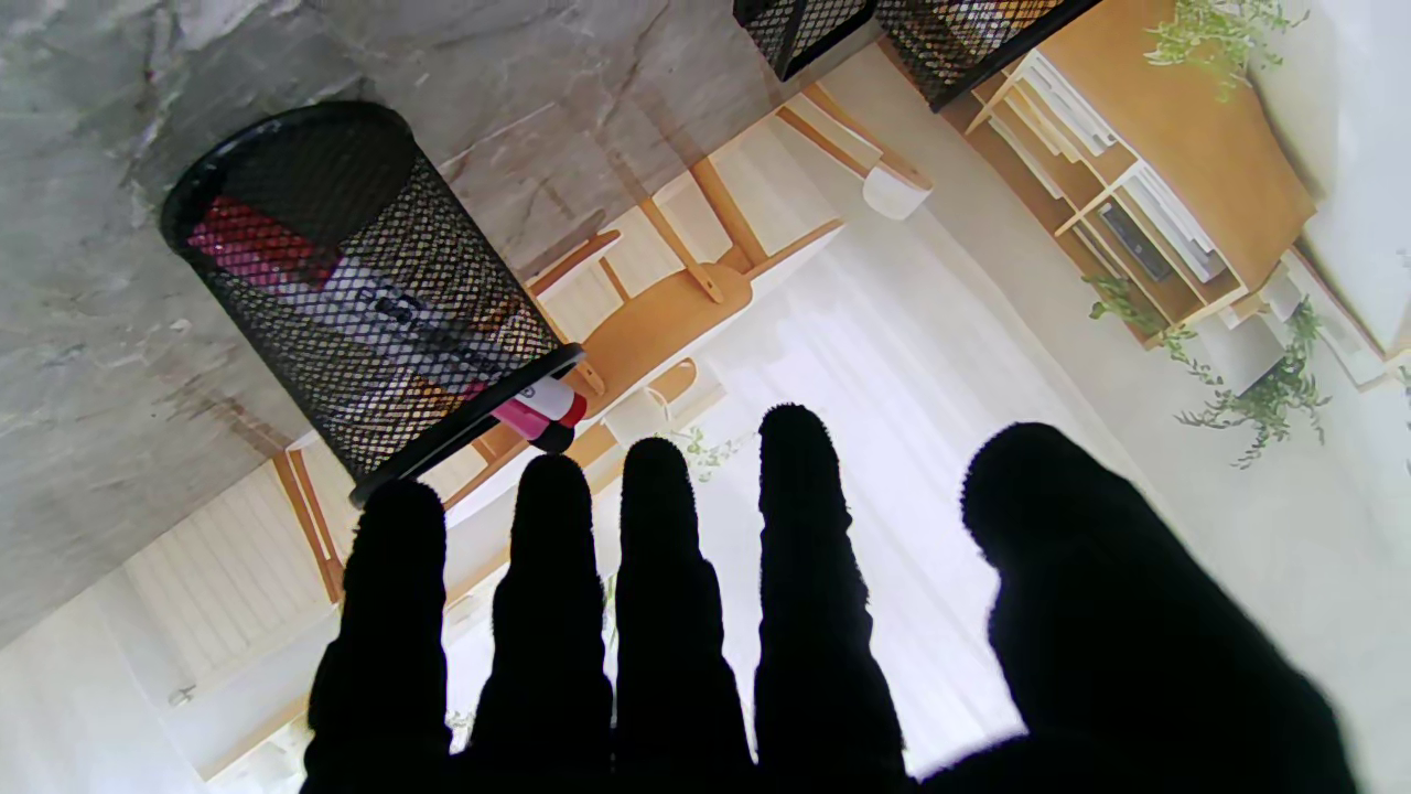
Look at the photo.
Q: What's the grasp width for the cup at (364, 286), in centimeters?
A: 10.1
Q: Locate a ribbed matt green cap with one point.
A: not found
